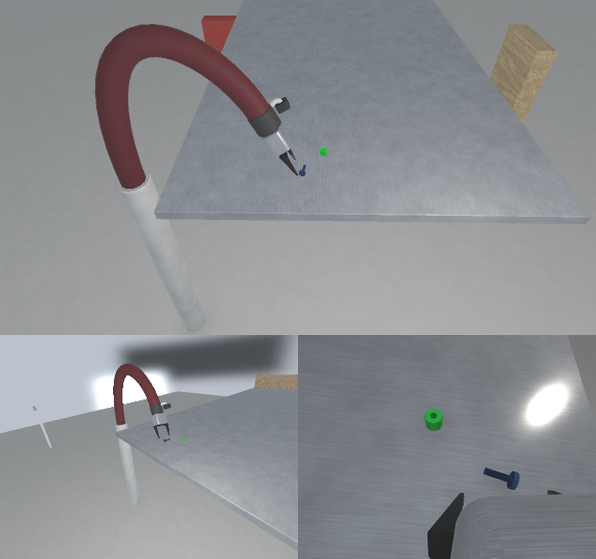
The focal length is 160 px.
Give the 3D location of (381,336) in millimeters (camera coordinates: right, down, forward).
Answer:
(-98, -168, 258)

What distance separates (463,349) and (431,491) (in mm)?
228

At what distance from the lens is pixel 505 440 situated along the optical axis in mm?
191

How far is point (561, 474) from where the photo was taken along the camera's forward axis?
0.575ft

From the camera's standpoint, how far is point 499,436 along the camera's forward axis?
194 millimetres

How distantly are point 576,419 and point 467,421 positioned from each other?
161mm

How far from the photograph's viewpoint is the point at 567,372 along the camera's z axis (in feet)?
0.82

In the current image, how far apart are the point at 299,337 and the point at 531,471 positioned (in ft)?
1.16

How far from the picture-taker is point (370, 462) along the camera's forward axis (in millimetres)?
175

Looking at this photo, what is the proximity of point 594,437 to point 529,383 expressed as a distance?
0.12m

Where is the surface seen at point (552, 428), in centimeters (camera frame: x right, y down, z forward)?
(14.4, -2.6, 20.2)

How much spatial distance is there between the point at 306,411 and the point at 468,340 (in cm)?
24.6

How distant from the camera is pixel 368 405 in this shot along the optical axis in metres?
0.20

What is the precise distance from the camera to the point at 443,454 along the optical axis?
0.18 metres

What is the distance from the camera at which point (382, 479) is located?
16.8cm

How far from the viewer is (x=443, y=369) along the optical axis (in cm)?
23.7

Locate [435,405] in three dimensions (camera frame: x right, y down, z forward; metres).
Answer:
(-0.014, -0.052, 0.208)
